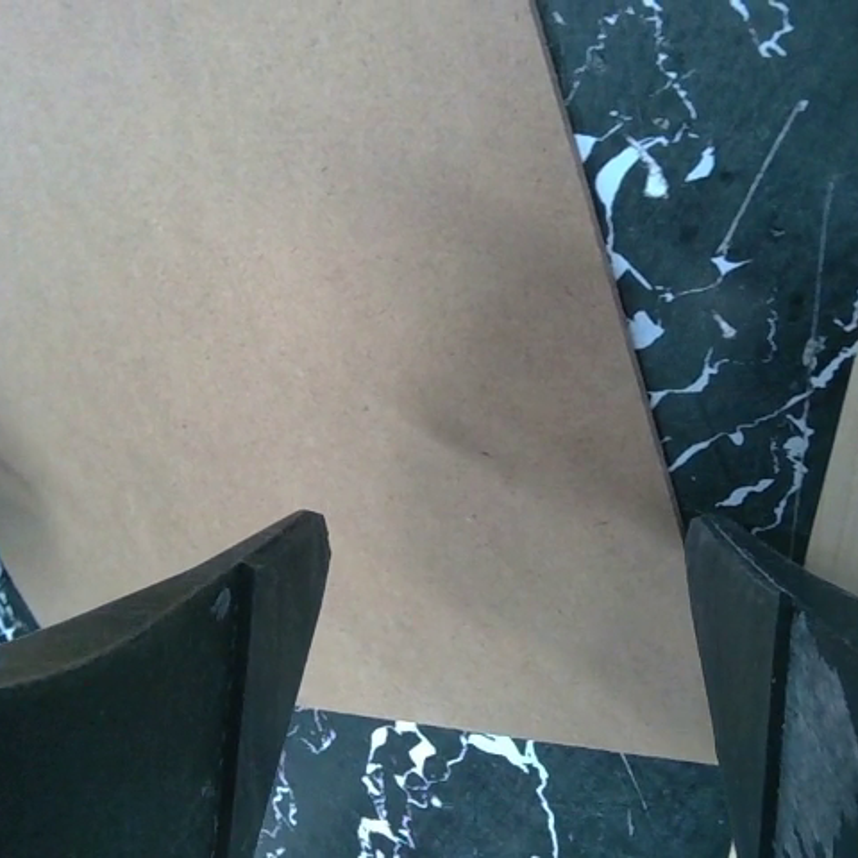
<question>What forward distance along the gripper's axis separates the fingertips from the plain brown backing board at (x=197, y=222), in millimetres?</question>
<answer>The plain brown backing board at (x=197, y=222): 72 mm.</answer>
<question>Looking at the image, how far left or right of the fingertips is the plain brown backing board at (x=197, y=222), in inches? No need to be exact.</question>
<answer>Something like 3 in left.</answer>
